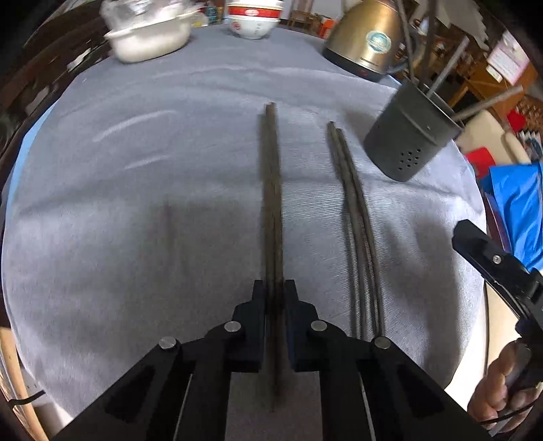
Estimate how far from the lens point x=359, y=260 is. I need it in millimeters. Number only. 149
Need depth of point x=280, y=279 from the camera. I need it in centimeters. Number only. 13.1
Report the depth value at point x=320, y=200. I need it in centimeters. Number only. 16.2
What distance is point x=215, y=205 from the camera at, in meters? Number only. 0.144
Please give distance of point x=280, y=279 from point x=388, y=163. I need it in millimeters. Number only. 165
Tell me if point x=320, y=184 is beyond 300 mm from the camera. No.
